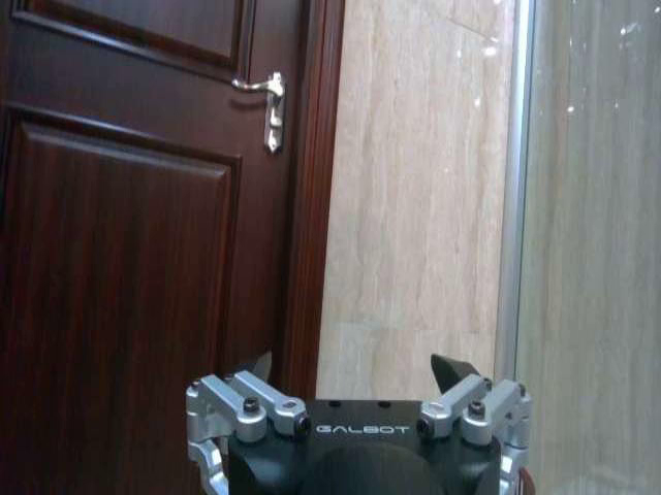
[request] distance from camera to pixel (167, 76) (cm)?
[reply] Around 73.0 centimetres.
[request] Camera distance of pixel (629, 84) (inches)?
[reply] Around 42.8 inches.
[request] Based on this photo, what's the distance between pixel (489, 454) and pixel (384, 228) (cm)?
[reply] Around 67.6 centimetres.
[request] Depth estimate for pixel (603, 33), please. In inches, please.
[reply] Around 41.3 inches.
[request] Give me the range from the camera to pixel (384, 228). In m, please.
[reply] Around 0.782 metres.
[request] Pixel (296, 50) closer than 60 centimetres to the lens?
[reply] No.
